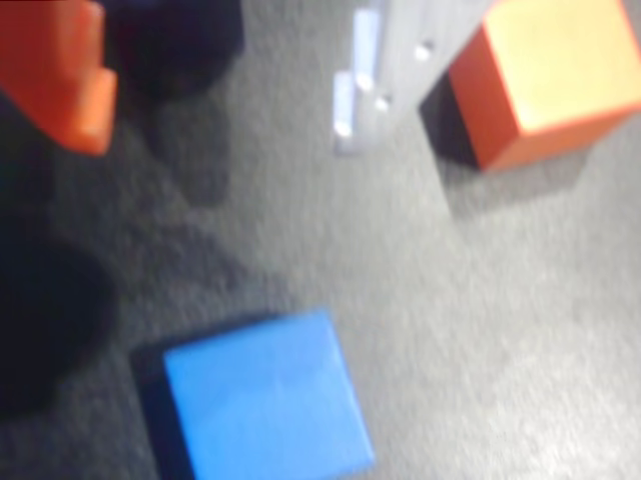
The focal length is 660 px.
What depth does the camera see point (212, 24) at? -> approx. 16.6 cm
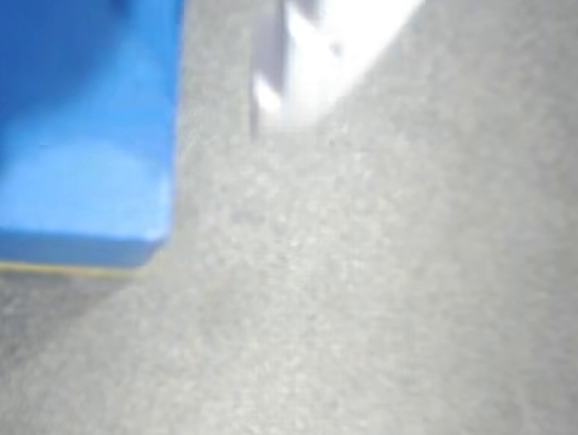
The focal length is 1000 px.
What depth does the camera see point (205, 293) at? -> approx. 16.1 cm
